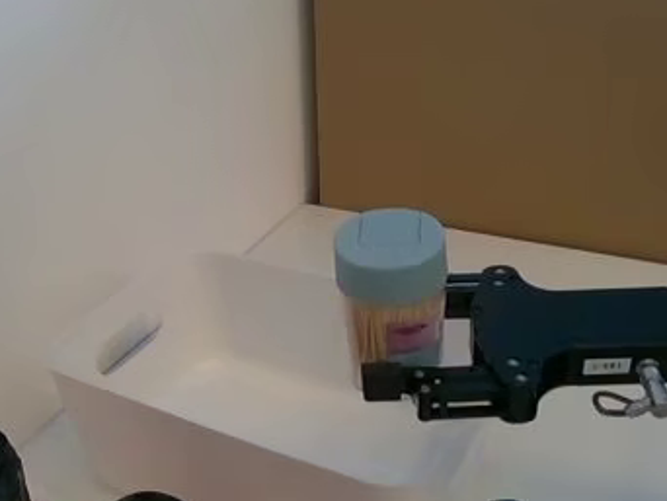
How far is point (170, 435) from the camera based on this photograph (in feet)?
1.61

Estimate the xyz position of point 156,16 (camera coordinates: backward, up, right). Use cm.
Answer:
(-69.3, 21.0, -15.9)

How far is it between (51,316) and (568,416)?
17.33 inches

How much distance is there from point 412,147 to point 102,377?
499 millimetres

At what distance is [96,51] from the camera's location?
62.9cm

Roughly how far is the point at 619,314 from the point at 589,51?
20.68 inches

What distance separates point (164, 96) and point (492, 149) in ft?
1.26

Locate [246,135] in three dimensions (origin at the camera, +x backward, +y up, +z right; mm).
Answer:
(-874, 129, -99)

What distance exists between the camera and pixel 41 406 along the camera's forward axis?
63.8cm

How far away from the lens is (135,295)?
2.056 feet

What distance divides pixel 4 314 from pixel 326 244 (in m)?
0.43

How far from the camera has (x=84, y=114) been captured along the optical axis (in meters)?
0.63

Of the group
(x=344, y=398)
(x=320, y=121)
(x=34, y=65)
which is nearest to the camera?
(x=34, y=65)

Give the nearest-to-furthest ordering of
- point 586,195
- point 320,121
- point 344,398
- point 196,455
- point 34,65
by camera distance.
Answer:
point 196,455 < point 34,65 < point 344,398 < point 586,195 < point 320,121

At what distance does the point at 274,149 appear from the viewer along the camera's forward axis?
93.9cm

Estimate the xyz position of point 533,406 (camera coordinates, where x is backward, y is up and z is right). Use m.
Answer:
(-0.340, -0.069, 0.088)

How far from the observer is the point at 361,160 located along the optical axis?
97.8cm

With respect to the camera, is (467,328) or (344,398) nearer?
(467,328)

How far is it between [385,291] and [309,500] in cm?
17.6

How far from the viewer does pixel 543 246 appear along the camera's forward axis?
0.91 metres

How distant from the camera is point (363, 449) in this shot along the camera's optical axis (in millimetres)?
608

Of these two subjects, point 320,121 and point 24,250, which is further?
point 320,121

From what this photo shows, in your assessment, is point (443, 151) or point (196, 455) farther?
point (443, 151)
